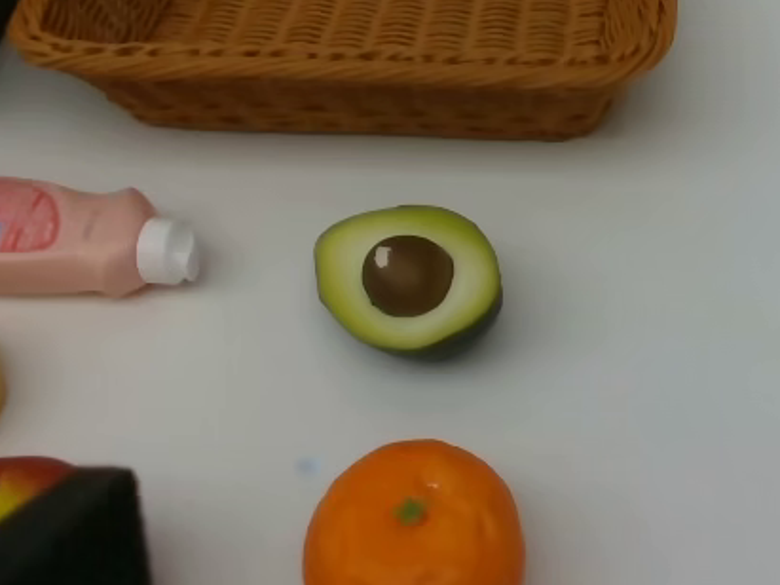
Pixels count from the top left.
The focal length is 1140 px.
1. Q: how far are the fingertips from the tangerine seen at (412, 555)? Answer in meters. Number only.
0.246
2. Figure out whether the tan basket seen at (336, 105) lies left or right of the hand.
left
3. Determine the left-right offset of the pink bottle seen at (52, 236) from the fingertips. Answer in meters.
left 0.213
4. Still short of the pink bottle seen at (52, 236) after the jaws advance 0.17m straight ahead? True or false?
True
